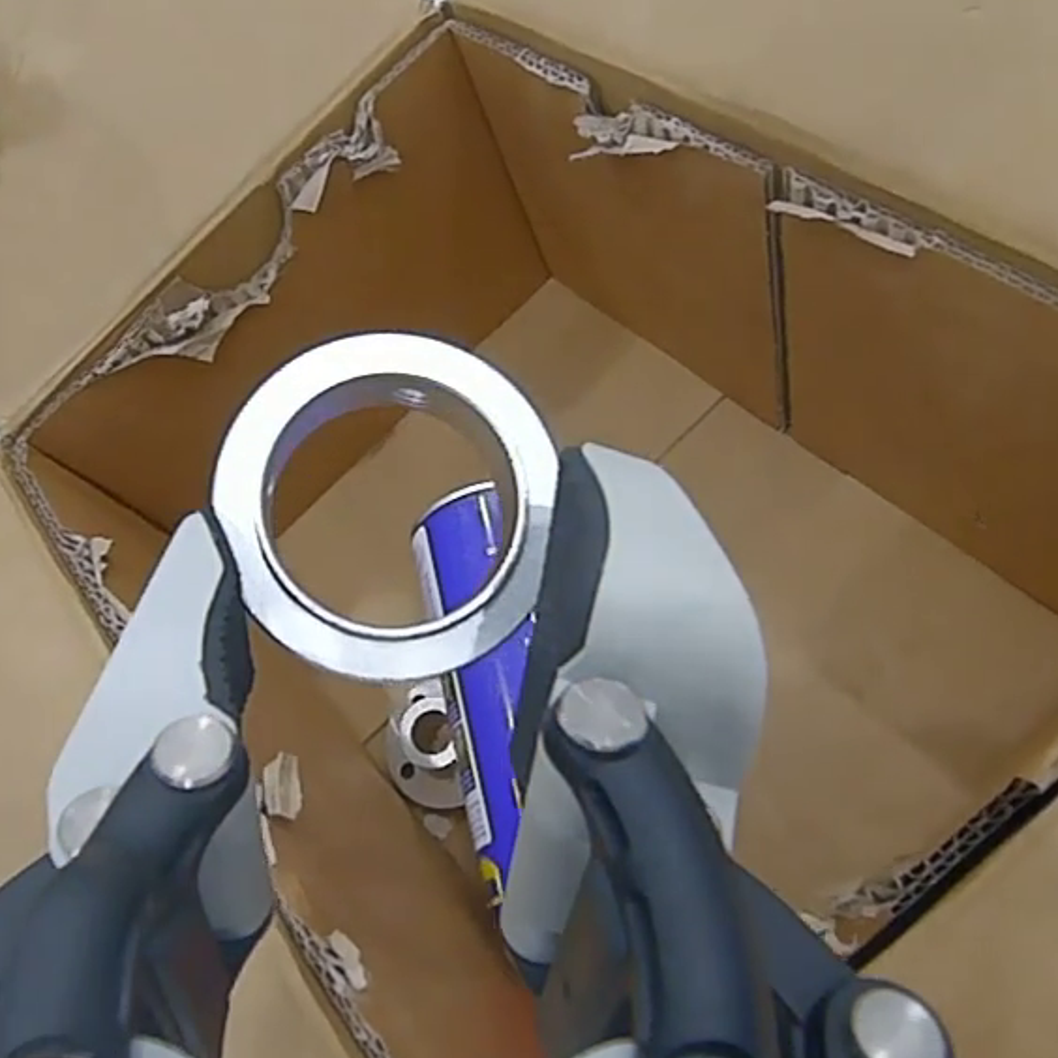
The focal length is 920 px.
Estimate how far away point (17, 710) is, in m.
0.26
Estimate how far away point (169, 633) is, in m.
0.10
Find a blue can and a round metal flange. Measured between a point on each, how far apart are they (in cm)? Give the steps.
Blue can: at (454, 543), depth ≈ 35.2 cm
Round metal flange: at (362, 372), depth ≈ 13.5 cm
Difference in the image plane ≈ 4.8 cm
Depth difference = 35.2 − 13.5 = 21.7 cm
Distance = √(difference in the image plane² + depth difference²) = √(4.8² + 21.7²) = 22.2 cm
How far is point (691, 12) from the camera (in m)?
0.27
